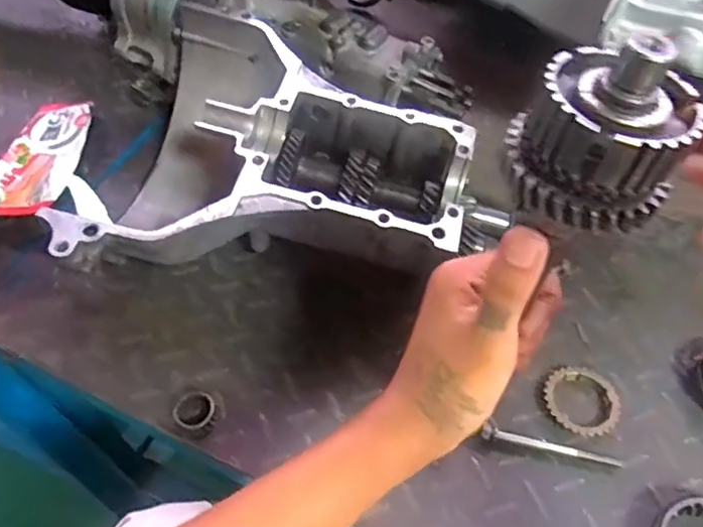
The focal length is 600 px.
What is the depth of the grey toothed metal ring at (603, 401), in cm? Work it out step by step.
Edges: (539, 401), (620, 401)
Actual span ~ 6.4 cm
Apparent span = 620 - 539 = 81 px
Depth = focal length * actual span / apparent span = 600 * 6.4 / 81 = 47.4 cm
